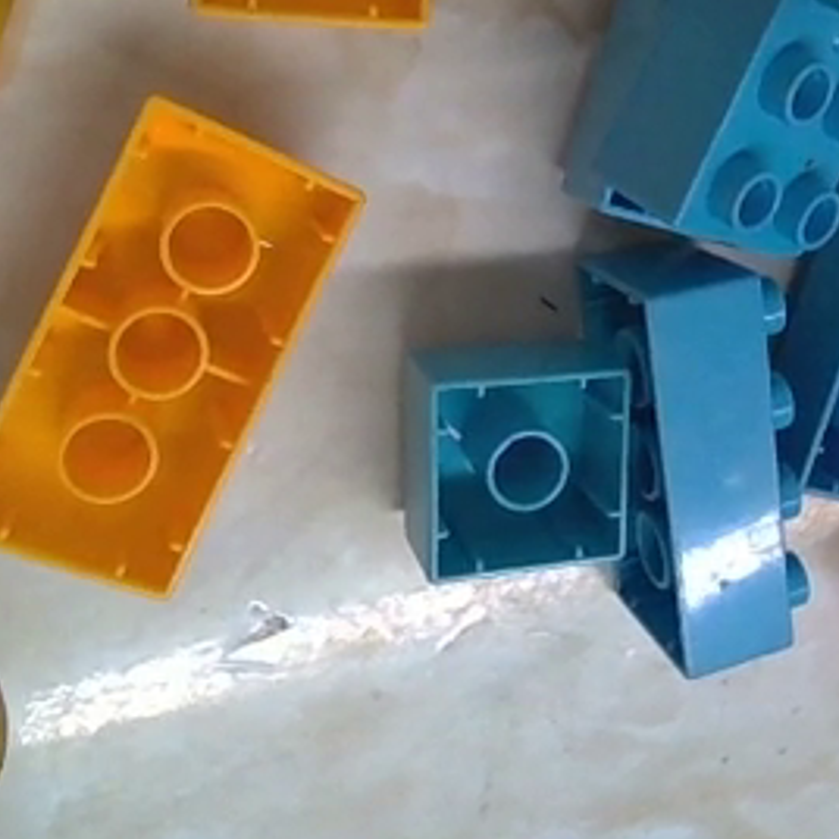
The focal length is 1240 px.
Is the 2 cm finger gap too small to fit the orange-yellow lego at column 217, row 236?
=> yes
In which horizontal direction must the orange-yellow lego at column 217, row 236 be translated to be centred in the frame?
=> right
